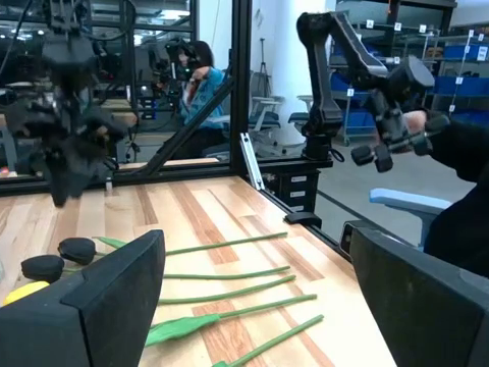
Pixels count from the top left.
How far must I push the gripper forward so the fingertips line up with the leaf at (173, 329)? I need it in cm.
17.5 cm
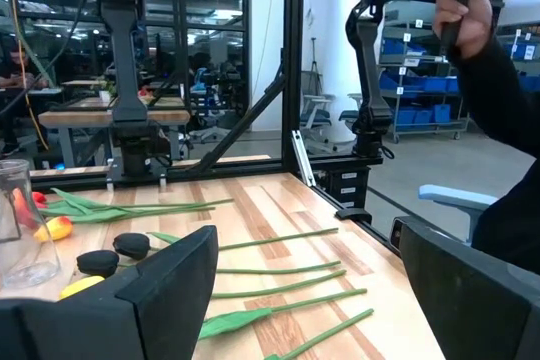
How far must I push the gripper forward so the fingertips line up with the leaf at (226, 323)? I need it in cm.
17.5 cm
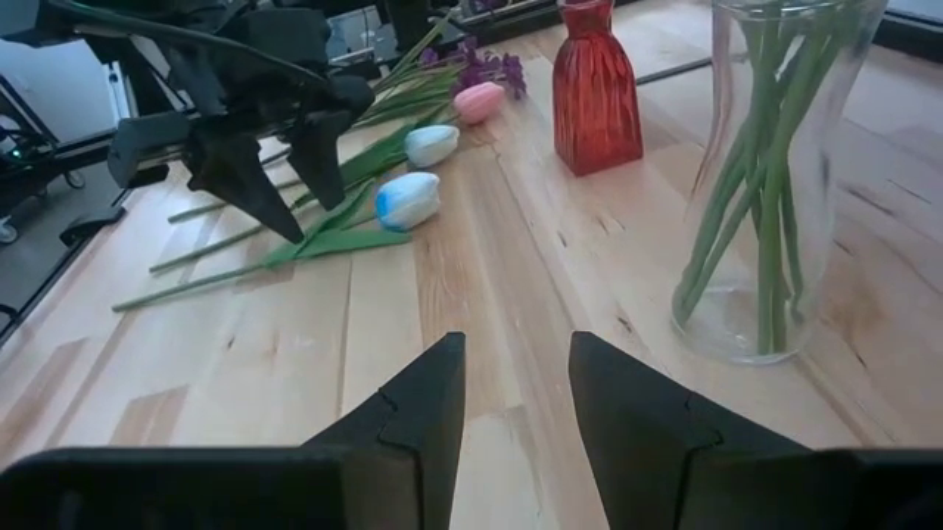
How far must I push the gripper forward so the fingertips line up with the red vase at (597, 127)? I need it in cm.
24.5 cm
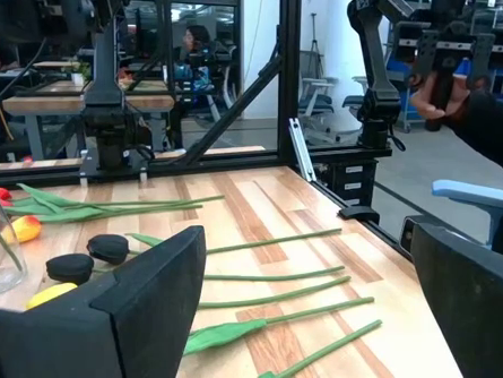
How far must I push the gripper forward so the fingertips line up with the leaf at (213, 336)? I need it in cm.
17.5 cm
